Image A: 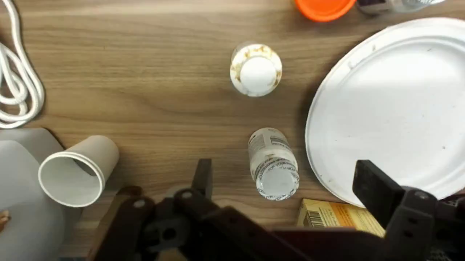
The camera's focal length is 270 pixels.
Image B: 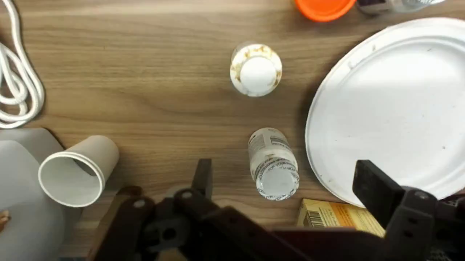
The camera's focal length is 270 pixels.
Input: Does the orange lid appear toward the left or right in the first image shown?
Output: Right
